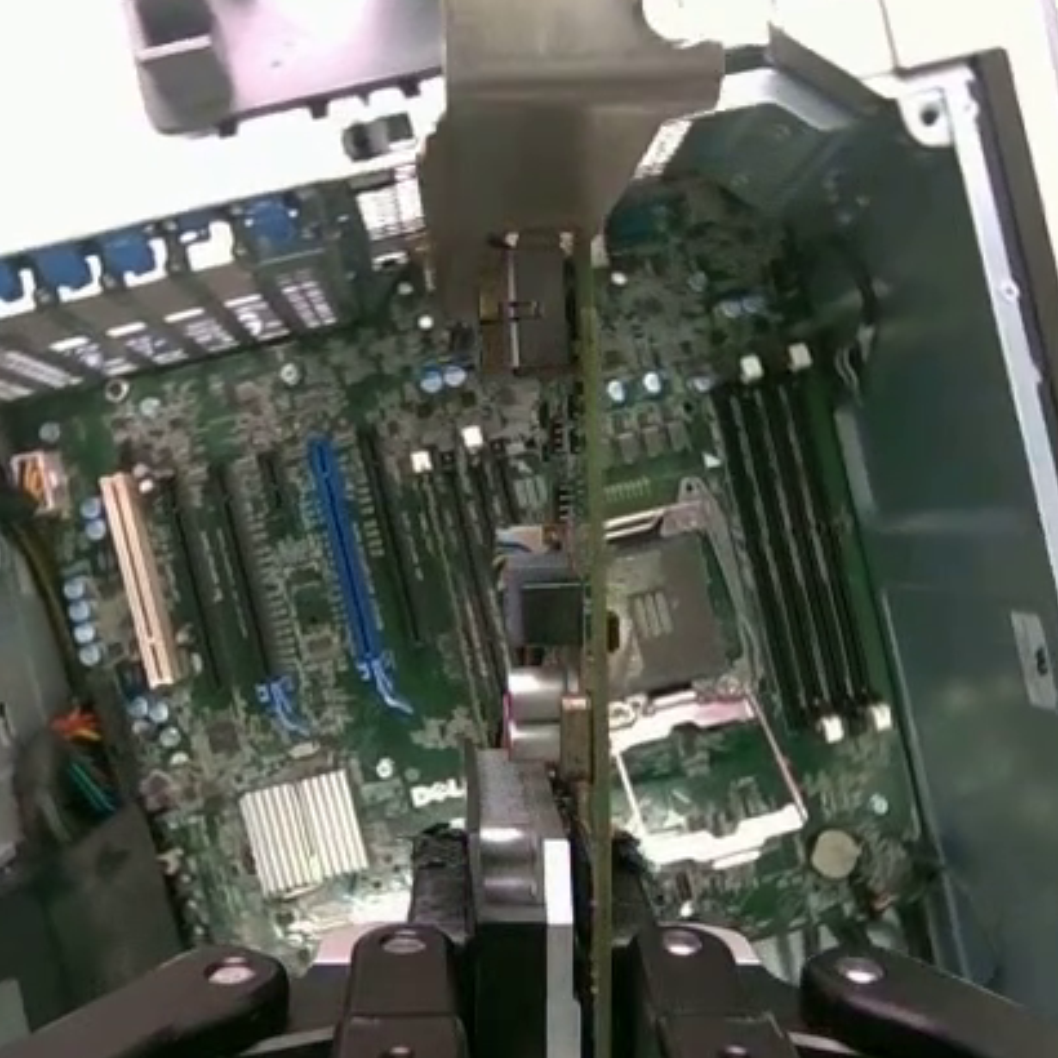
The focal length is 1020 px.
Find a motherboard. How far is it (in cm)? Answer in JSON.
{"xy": [303, 530], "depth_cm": 41.3}
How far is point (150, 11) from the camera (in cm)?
38.9
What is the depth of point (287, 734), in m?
0.41
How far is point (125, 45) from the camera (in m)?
0.43
